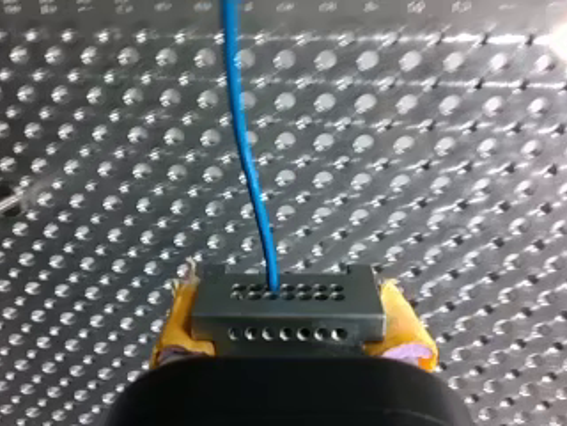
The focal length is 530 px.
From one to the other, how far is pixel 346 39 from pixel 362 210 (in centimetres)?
8.6

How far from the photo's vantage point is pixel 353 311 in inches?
4.43

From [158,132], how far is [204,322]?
19.1 cm

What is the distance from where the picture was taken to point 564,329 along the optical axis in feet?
0.96

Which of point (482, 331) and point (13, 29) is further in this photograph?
point (482, 331)

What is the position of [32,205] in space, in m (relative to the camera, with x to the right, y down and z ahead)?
(-0.147, -0.005, 0.312)

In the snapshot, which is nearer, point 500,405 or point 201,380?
point 201,380

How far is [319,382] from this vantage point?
79 millimetres

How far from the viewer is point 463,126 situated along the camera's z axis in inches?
10.32

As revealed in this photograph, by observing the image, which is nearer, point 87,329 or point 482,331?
point 482,331

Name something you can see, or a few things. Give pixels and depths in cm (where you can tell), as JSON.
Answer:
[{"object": "blue cable", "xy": [250, 167]}, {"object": "connector", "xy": [287, 307], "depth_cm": 11.4}, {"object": "perforated table", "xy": [477, 178], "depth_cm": 27.0}]

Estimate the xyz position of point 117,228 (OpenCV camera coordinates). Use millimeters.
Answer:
(-96, 9, 310)

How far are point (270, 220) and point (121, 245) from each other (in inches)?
3.61

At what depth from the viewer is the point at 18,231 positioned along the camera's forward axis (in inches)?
12.68

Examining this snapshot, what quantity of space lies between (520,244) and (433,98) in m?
0.09

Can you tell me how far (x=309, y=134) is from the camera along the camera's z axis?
0.27 meters

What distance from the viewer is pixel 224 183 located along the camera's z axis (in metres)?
0.29

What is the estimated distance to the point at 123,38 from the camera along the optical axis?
0.27 m
